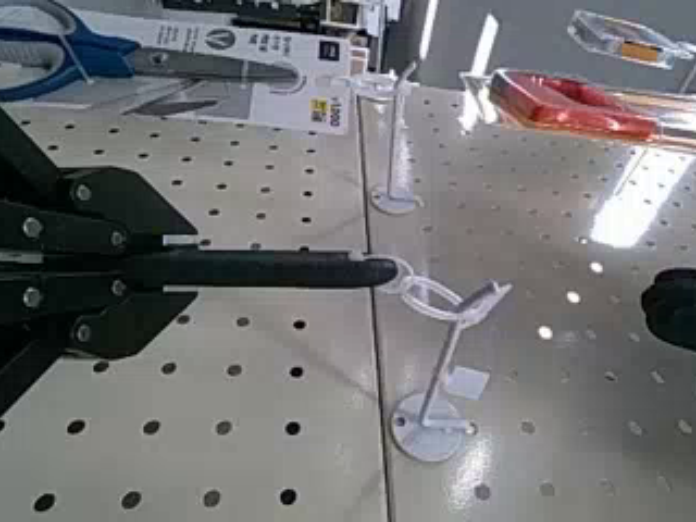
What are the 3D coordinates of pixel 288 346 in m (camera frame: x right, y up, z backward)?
(-0.029, -0.043, -0.240)

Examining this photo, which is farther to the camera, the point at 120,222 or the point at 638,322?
the point at 638,322

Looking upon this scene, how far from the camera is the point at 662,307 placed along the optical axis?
17.8cm

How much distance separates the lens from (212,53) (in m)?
0.272

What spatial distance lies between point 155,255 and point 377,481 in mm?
132

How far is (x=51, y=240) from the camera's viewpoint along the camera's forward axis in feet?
0.326

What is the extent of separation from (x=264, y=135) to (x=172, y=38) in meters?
0.115

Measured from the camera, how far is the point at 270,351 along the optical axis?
0.776 feet

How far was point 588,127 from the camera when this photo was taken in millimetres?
264

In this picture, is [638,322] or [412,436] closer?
[412,436]

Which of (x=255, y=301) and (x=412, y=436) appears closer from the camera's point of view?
(x=412, y=436)

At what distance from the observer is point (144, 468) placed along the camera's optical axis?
19.1cm

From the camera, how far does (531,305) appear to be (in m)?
0.277

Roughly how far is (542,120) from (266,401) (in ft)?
0.712

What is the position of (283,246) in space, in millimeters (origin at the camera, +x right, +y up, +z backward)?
(-38, 9, -291)

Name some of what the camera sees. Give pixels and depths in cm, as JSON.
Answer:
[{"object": "white hook", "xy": [429, 427], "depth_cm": 21.2}, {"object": "black adjustable wrench", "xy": [286, 268], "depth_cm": 12.7}]

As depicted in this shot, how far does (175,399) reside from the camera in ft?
0.701

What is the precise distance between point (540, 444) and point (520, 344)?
58 mm
